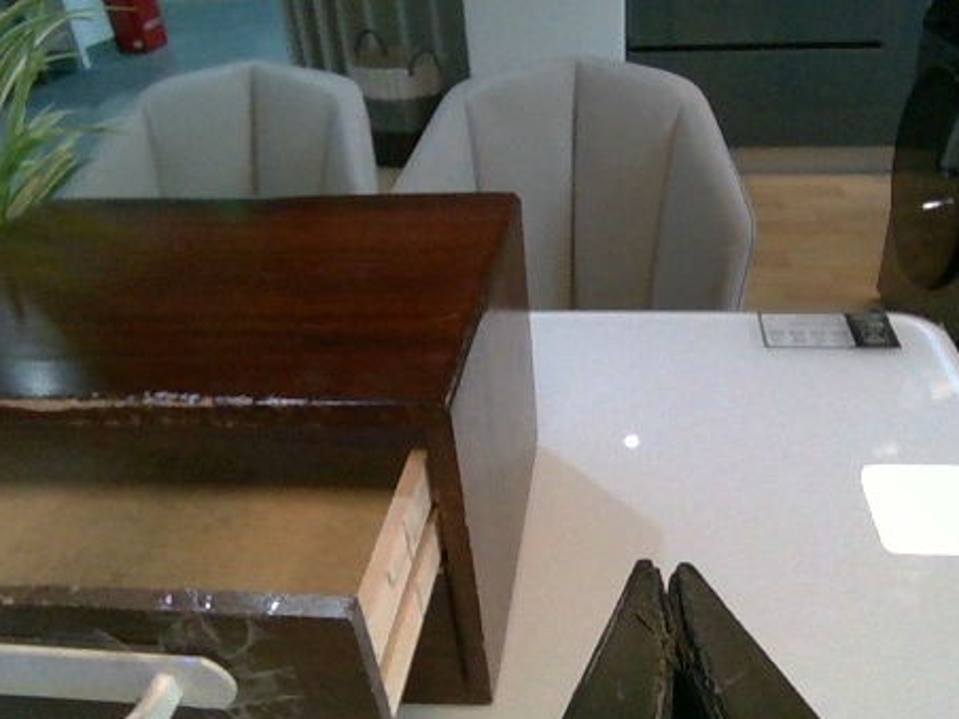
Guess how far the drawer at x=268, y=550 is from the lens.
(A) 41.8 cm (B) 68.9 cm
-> (A)
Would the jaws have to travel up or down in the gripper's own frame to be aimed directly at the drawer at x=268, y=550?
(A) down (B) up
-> (A)
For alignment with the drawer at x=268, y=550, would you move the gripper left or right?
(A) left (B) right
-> (A)
